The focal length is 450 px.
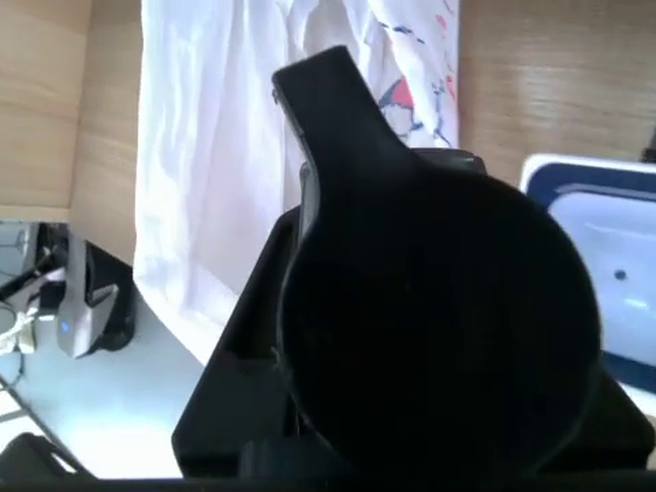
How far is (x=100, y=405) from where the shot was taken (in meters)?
1.99

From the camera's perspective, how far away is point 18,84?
53.3cm

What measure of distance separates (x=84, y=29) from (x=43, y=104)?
108 millimetres

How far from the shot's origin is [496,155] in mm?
270

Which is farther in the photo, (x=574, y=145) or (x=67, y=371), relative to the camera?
(x=67, y=371)

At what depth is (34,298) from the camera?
1714 mm

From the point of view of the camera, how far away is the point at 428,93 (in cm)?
18.9

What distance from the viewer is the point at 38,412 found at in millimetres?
2358

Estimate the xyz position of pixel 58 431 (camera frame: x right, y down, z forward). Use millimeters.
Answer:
(-1335, 919, 2227)

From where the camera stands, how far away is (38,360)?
2386mm

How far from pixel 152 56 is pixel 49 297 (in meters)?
1.75

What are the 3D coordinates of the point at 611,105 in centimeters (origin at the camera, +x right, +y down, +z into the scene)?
(15.2, -7.5, 23.3)

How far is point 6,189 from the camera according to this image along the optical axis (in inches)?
21.98

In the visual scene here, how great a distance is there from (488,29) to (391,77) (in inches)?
2.70

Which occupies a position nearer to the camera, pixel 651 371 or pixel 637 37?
pixel 651 371

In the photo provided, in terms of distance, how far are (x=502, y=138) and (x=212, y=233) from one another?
219 mm

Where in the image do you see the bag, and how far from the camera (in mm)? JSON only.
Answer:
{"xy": [217, 163], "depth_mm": 340}

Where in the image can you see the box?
[422,315]

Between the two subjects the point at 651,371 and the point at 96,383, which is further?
the point at 96,383
